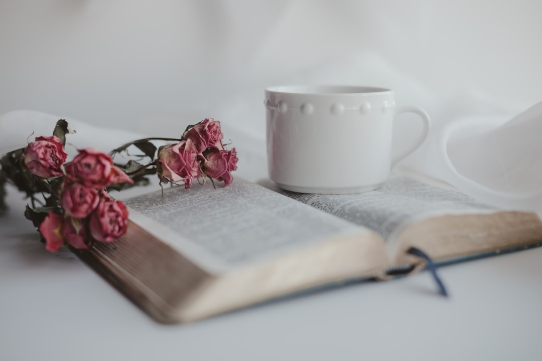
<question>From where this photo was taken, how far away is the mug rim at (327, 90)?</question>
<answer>60.0 centimetres</answer>
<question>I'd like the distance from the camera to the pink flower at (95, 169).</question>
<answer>46.4 centimetres</answer>
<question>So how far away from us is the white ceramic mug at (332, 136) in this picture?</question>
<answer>53.9 centimetres</answer>
